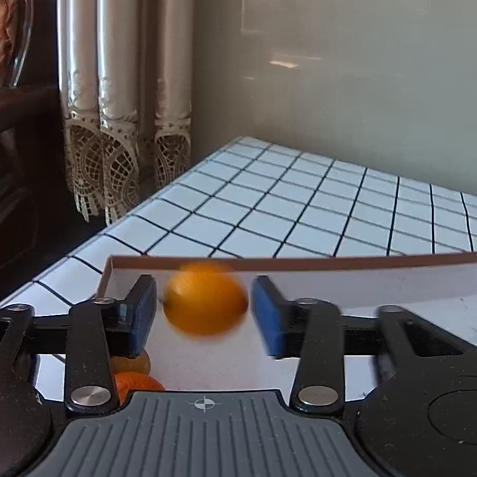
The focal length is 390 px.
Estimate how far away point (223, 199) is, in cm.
40.9
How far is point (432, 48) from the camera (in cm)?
42.7
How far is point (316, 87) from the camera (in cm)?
52.8
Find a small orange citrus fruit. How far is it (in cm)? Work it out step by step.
Location: (206, 302)
Endpoints: (177, 328), (231, 274)
Apparent size = √((231 - 177)² + (328 - 274)²) = 76 px
Real size ≈ 2.9 cm
Depth = focal length · real size / apparent size = 390 · 2.9 / 76 = 14.9 cm
